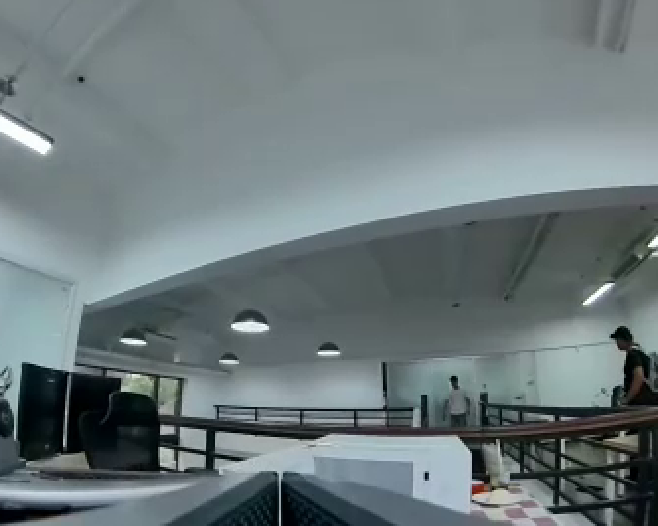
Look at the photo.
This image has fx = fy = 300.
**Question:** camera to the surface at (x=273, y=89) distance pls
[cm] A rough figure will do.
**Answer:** 267 centimetres

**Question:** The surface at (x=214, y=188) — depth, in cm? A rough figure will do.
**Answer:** 256 centimetres

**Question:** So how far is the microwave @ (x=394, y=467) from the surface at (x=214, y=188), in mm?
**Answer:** 2536 millimetres

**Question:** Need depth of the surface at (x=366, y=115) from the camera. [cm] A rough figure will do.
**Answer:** 223 centimetres

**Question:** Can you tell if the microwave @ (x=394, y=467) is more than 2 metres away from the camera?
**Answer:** no

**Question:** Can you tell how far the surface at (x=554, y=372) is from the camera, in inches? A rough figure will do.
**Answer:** 179 inches

